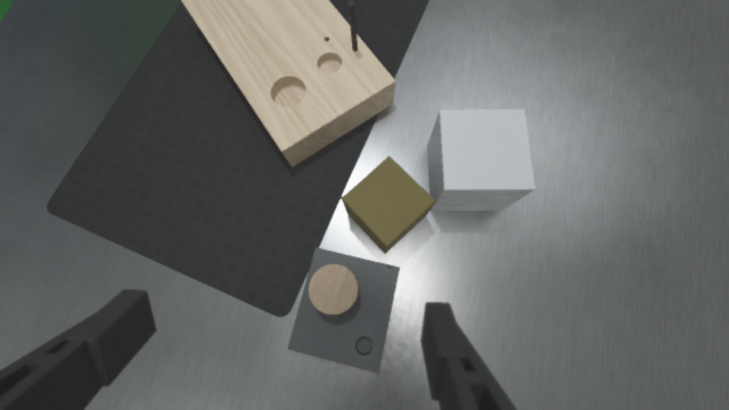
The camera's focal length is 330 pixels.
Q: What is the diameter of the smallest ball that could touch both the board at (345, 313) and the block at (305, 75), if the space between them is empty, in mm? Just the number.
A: 78
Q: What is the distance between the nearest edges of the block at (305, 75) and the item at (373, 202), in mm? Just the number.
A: 56
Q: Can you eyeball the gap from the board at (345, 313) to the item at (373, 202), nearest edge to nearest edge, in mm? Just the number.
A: 8
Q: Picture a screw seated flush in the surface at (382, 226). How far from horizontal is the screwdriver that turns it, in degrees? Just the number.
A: 90
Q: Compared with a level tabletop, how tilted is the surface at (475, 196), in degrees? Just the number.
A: 90
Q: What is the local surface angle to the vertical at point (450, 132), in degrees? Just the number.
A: 90
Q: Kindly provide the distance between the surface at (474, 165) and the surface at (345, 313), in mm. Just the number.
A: 145
